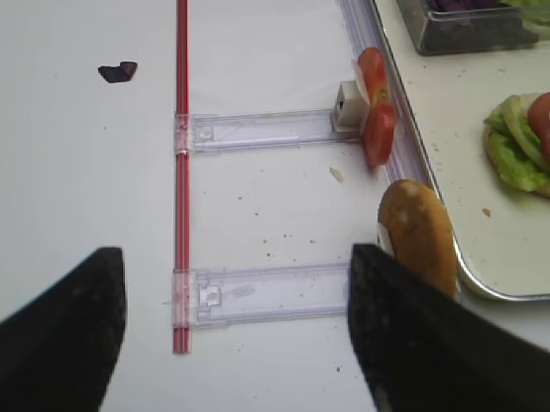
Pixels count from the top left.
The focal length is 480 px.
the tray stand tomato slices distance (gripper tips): 263 millimeters
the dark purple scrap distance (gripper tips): 367 millimeters
